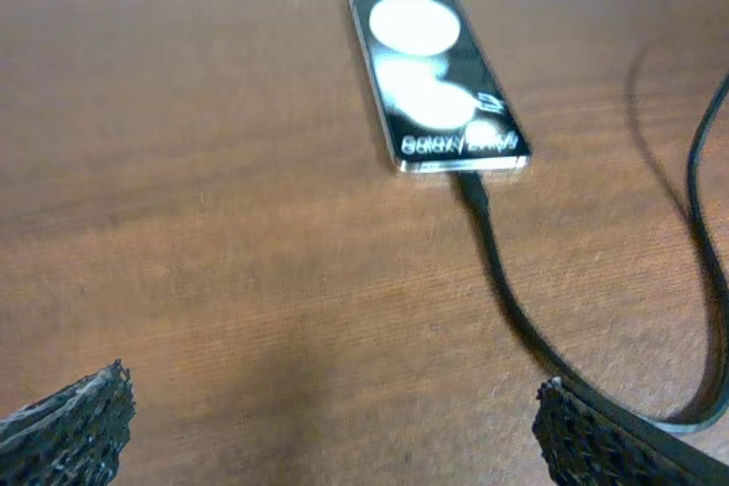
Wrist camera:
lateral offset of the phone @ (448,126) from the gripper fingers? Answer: right: 2.1 inches
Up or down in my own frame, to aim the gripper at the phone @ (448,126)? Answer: up
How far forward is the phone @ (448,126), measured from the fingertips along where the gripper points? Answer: 6.2 inches
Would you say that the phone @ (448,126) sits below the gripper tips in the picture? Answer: no
